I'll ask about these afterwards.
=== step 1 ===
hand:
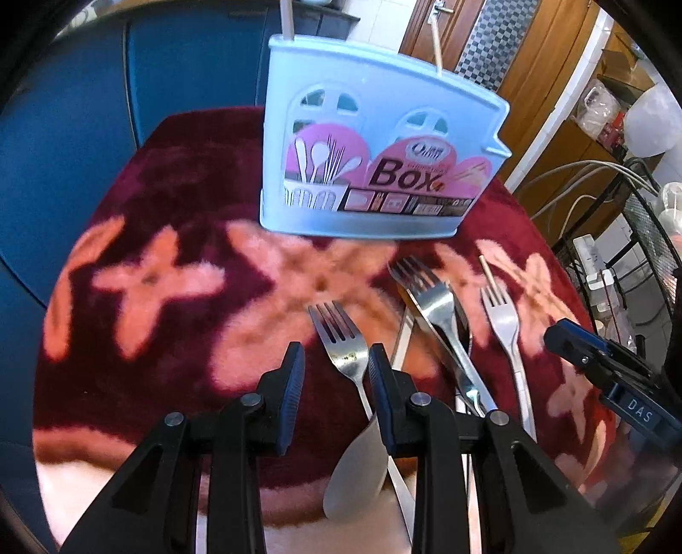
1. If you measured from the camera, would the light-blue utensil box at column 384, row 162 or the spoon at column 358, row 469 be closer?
the spoon
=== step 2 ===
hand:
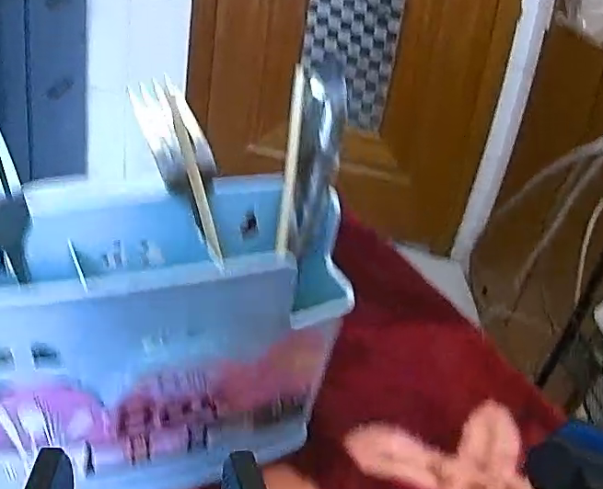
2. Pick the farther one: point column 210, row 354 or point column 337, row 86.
point column 337, row 86
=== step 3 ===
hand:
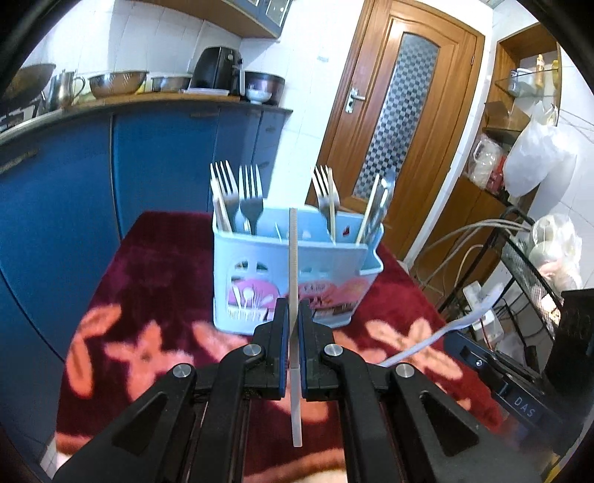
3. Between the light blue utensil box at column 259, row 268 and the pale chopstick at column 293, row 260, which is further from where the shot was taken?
the light blue utensil box
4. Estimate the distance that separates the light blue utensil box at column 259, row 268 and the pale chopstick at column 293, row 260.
80mm
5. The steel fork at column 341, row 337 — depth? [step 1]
149mm
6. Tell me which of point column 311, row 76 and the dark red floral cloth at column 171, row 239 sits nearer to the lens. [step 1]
point column 311, row 76
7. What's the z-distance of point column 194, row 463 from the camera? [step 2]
272mm
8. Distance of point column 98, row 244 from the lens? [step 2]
249mm
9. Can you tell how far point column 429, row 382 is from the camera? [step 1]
147mm
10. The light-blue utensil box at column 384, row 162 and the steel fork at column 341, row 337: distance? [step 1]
111mm
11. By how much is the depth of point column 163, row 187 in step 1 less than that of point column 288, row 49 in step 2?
1312mm
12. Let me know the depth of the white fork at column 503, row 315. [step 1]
182mm
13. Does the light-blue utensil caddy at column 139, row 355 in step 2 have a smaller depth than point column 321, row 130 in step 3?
yes
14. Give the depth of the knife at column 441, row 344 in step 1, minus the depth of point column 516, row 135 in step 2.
-1325mm
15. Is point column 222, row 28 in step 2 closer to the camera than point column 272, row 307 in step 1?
no
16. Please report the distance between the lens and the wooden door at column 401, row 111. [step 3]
1174mm
